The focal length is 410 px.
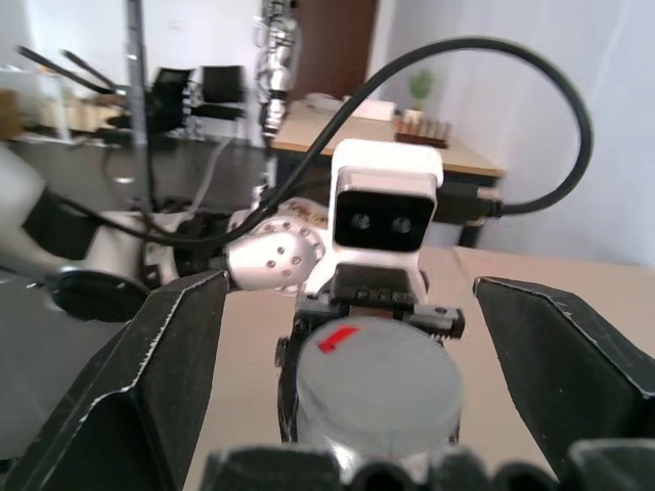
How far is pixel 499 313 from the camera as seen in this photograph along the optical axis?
95 millimetres

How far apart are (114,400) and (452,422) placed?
7.3cm

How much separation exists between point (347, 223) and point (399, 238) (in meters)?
0.023

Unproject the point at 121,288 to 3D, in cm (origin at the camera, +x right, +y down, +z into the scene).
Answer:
(-13.2, 2.7, 26.4)

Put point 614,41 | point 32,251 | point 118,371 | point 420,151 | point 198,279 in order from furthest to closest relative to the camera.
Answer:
point 614,41, point 32,251, point 420,151, point 198,279, point 118,371

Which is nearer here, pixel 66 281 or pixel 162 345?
pixel 162 345

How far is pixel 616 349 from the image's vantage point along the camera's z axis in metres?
0.065

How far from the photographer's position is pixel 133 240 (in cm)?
27.6

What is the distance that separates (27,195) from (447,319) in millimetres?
244

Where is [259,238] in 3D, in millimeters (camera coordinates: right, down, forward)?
(-42, -5, 269)

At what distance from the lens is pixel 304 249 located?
0.271 m

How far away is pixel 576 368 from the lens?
69 mm

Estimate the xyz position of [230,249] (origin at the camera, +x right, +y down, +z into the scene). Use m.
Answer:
(-0.061, 0.001, 0.269)

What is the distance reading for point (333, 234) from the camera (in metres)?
0.190

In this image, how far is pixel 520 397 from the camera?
0.085 meters

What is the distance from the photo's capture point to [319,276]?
0.211 metres

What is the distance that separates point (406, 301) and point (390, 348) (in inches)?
2.08

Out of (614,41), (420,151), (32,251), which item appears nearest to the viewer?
(420,151)

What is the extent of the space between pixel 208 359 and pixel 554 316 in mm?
70

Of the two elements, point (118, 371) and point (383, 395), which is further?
point (383, 395)

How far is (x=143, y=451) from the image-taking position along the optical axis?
0.062 meters

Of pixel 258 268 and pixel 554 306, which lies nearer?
pixel 554 306
